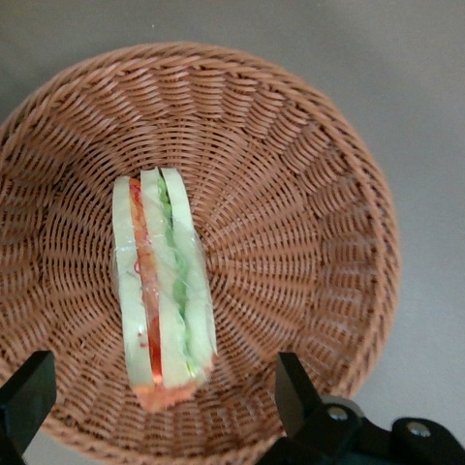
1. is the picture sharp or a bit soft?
it's a bit soft, though everything is still easy to make out.
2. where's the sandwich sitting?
in the wicker basket
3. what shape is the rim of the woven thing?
roughly round
4. what sideways move puts the gripper in line with the sandwich seen at (x=160, y=306)? (Unit: cm) Digits only. Positive means right.
-0.6
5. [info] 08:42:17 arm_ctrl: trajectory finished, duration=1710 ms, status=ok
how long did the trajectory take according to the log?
the log says it took 1710 ms.
6. Which vertical adjustment, up or down in the camera picture, aims the jaws straight at the sandwich seen at (x=160, y=306)?
up
